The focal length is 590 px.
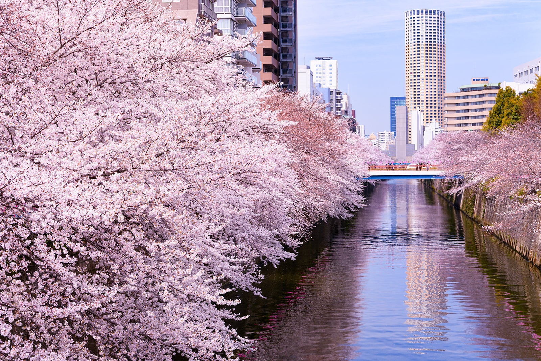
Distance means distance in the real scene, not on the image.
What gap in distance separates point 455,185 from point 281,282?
137 ft

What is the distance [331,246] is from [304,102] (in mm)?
12975

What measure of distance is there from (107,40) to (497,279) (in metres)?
23.9

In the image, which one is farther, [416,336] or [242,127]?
[416,336]

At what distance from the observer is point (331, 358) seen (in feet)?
59.6

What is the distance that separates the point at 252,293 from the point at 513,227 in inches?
753

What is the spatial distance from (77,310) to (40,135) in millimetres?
3263

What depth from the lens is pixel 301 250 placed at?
3900 cm

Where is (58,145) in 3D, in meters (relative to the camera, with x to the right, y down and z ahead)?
(-3.19, -0.53, 8.91)

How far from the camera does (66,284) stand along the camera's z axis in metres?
9.19

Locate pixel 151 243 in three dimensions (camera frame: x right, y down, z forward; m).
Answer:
(-2.01, 1.06, 9.98)

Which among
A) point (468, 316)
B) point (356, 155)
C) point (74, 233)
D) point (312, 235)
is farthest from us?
point (356, 155)

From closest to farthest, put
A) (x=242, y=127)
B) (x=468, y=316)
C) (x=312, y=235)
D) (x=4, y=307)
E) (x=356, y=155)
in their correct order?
1. (x=4, y=307)
2. (x=242, y=127)
3. (x=468, y=316)
4. (x=312, y=235)
5. (x=356, y=155)

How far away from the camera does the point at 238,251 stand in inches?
573

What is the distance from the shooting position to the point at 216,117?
11641 mm

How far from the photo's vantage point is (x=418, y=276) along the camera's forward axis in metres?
30.4

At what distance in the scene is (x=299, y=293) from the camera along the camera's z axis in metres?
26.6

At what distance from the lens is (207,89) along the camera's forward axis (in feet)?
58.9

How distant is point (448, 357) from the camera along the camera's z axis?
60.0 ft

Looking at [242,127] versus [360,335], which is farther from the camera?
[360,335]

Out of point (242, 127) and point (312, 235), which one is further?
point (312, 235)

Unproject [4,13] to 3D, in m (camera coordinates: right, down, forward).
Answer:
(-4.89, -3.07, 10.85)

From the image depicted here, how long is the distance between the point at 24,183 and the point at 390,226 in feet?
155
